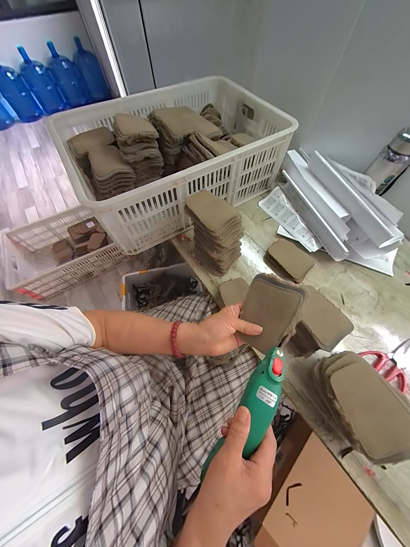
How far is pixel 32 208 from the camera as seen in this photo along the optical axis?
155.5cm

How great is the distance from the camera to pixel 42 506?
0.14 m

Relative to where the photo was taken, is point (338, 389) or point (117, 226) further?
point (117, 226)

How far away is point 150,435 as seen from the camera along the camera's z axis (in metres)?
0.24

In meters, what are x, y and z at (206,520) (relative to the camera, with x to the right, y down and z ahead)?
(0.001, 0.262, 0.190)

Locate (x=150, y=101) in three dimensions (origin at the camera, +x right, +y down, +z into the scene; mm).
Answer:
(-188, -594, 617)

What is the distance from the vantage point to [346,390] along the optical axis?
296 millimetres

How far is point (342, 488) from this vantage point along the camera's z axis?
592 millimetres

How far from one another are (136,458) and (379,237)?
0.64 metres

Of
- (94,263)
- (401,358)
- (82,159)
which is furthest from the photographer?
(94,263)

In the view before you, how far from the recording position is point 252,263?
1.715 ft

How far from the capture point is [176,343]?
12.11 inches

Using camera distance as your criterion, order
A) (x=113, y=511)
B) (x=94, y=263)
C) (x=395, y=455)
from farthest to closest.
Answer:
(x=94, y=263), (x=395, y=455), (x=113, y=511)

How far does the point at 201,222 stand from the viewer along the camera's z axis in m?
0.39

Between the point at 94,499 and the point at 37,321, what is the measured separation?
176 millimetres

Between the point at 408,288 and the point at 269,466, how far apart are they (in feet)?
1.92

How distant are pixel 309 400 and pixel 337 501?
568 millimetres

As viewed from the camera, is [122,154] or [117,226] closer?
[117,226]

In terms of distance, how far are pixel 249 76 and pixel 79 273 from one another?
4.746 ft

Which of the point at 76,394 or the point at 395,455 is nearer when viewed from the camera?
the point at 76,394

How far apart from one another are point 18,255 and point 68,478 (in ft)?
4.88

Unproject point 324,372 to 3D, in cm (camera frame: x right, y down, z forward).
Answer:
(21.6, 17.8, 32.3)

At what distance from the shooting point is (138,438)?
21.0cm
